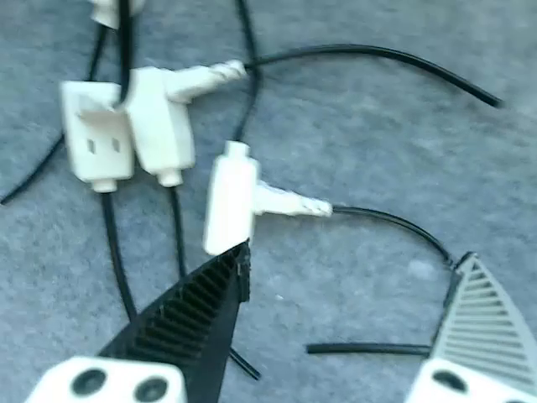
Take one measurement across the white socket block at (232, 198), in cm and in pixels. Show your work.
True size ≈ 2.3 cm
Edge pixels: (208, 196), (253, 201)
Size in pixels = √((253 − 208)² + (201 − 196)²) = 45 px
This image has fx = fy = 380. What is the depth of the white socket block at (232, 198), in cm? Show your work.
Distance from the camera = focal length × true size ÷ size in pixels = 380 × 2.3 ÷ 45 = 19.4 cm
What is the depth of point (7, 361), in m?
0.248
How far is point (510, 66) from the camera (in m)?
0.188
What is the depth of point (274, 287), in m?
0.217
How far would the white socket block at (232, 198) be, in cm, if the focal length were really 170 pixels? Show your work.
Distance from the camera = focal length × true size ÷ size in pixels = 170 × 2.3 ÷ 45 = 8.7 cm
